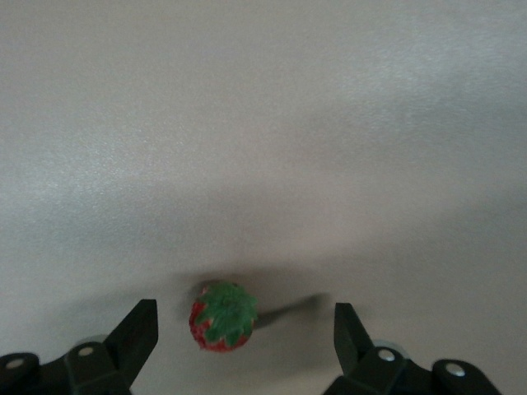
the small red strawberry left/right from fingers:
left by 0.3 inches
wrist frame vert delta from the tool axis to the small red strawberry:
up by 0.5 inches
